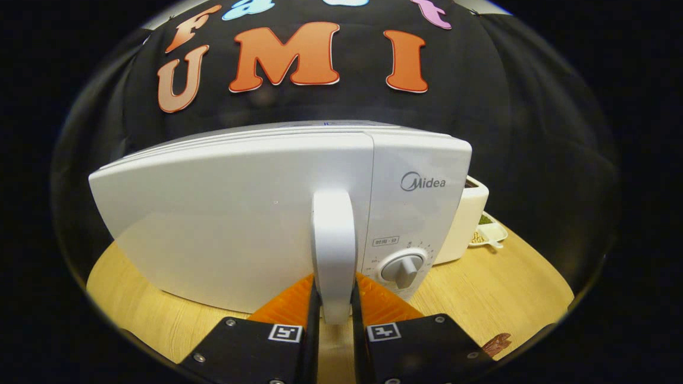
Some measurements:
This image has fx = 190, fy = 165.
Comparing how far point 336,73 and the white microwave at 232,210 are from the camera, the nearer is the white microwave at 232,210.
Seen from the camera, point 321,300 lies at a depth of 108 mm.
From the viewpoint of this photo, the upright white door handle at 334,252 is 90 mm away.
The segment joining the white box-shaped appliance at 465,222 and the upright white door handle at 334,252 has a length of 247 mm.
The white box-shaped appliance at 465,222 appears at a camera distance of 247 mm.
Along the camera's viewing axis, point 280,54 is 434 mm out.
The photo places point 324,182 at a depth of 106 mm.
